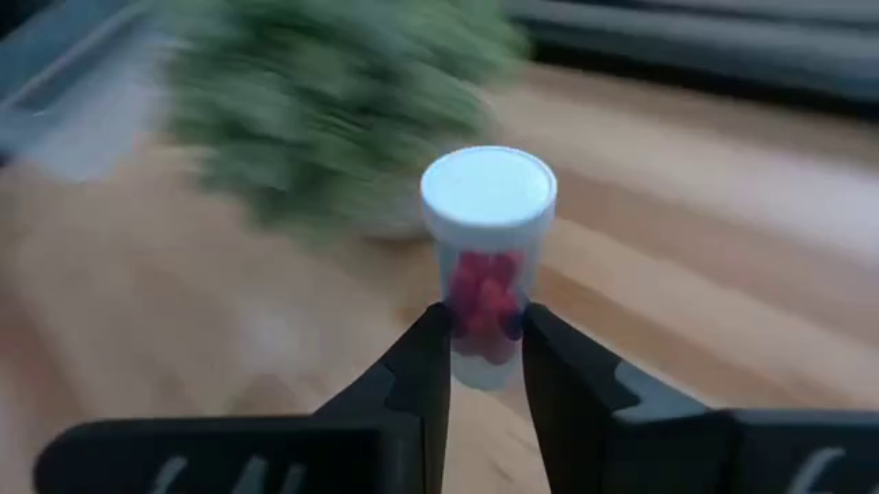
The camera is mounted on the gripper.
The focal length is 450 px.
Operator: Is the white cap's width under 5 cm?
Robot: Yes
